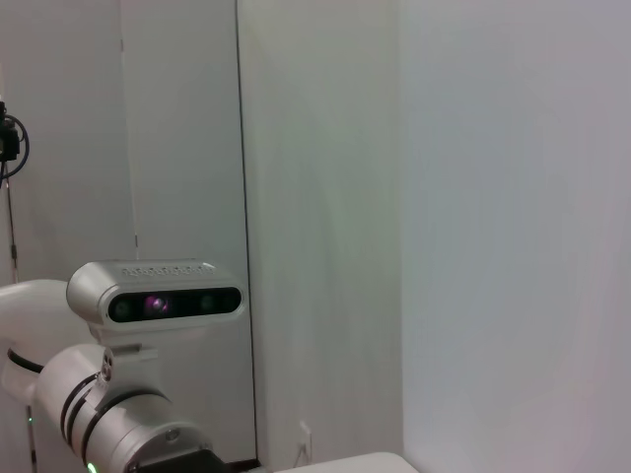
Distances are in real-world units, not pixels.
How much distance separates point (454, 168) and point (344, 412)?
0.857 m

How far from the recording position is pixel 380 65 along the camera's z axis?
1.132 metres

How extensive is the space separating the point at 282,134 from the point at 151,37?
1.624 ft

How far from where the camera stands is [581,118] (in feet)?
1.643

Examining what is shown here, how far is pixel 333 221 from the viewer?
1346mm

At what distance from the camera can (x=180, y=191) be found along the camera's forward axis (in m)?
1.771

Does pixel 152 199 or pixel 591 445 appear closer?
pixel 591 445

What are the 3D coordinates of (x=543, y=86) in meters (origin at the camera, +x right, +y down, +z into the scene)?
(0.198, -0.136, 0.538)

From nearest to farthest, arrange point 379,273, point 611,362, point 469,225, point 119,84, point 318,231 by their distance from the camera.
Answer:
point 611,362 → point 469,225 → point 379,273 → point 318,231 → point 119,84

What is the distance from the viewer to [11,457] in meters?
1.650

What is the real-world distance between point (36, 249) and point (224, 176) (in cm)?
55.4

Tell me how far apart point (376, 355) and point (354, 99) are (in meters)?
0.526

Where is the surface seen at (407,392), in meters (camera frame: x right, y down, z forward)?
(0.115, 0.209, 0.809)

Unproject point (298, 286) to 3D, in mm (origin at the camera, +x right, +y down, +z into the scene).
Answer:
(-63, 125, 1551)

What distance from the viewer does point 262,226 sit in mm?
1739

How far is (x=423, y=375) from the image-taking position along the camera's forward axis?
766 mm

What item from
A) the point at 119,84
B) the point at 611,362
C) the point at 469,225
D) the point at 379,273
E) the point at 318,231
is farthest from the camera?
the point at 119,84

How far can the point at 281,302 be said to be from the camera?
1666mm

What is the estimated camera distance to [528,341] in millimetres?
581

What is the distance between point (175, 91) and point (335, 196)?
0.697 metres

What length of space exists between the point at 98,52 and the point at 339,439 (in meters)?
1.202

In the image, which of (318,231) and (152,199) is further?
(152,199)
